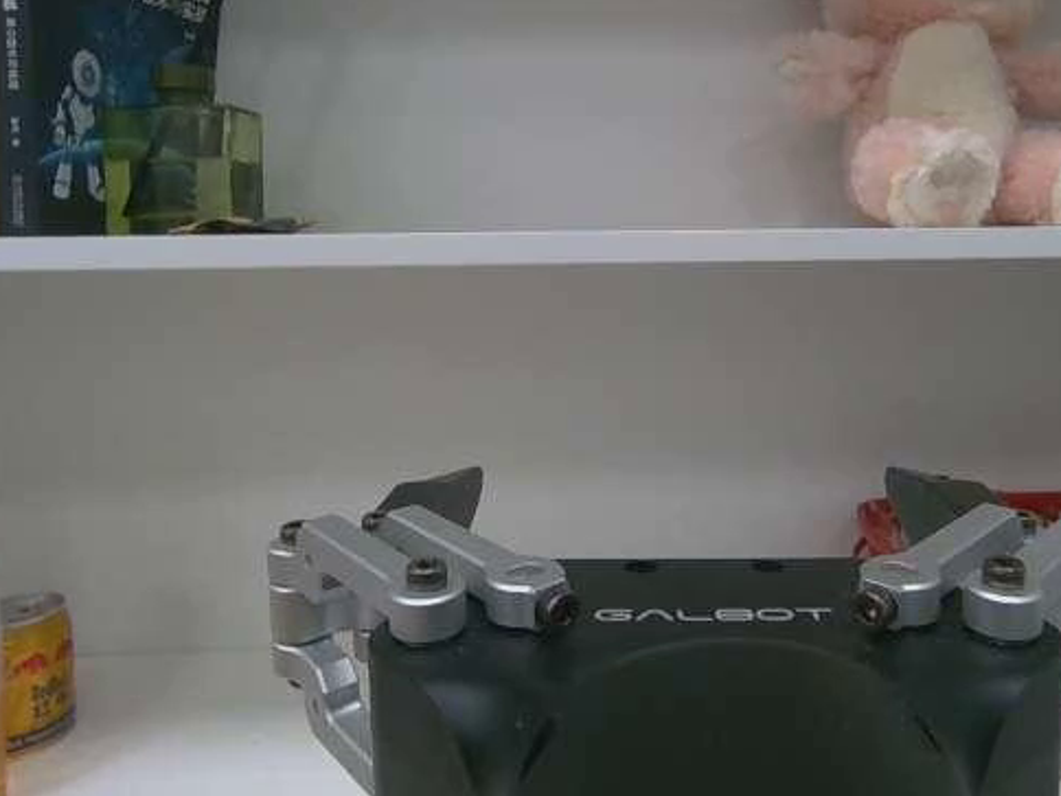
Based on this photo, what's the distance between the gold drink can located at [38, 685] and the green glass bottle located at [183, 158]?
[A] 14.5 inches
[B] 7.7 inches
A

